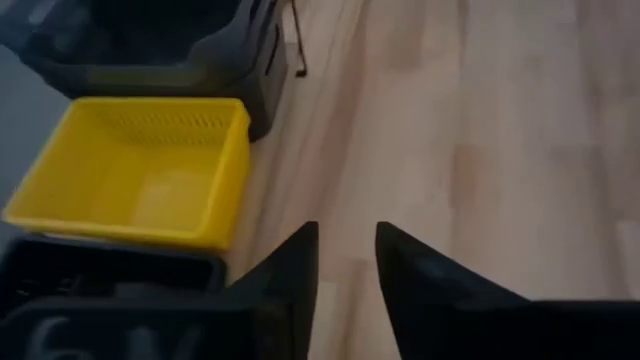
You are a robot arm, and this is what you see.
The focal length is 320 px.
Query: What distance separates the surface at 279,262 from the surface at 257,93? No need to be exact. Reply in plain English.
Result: Measured point to point, the surface at 279,262 and the surface at 257,93 are 22 centimetres apart.
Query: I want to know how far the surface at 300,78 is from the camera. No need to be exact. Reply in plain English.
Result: The surface at 300,78 is at a depth of 42 centimetres.
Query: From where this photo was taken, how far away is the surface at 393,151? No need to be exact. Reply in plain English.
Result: In camera coordinates, the surface at 393,151 has a depth of 35 centimetres.
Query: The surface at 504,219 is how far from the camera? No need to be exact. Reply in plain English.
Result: From the viewpoint of this photo, the surface at 504,219 is 30 centimetres away.
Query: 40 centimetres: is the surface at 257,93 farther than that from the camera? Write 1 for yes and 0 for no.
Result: 0
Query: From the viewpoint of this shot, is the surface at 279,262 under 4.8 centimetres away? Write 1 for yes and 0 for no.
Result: 0
